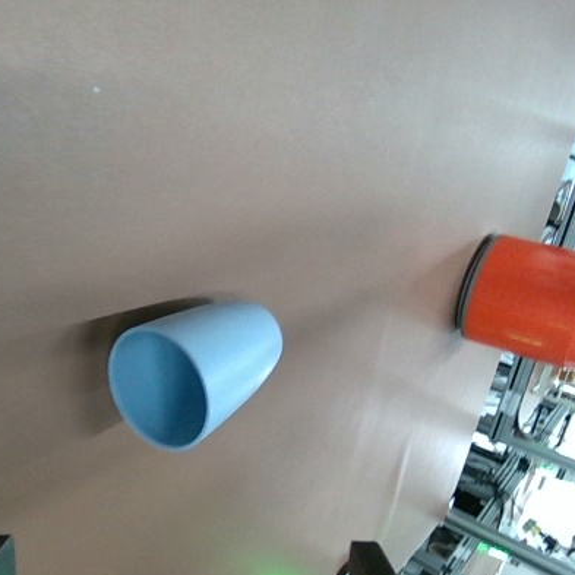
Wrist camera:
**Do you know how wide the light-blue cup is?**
about 7.0cm

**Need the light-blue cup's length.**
about 11.7cm

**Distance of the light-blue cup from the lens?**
about 31.5cm

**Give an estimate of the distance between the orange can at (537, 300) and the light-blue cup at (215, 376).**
about 68.8cm

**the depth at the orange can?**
about 81.5cm

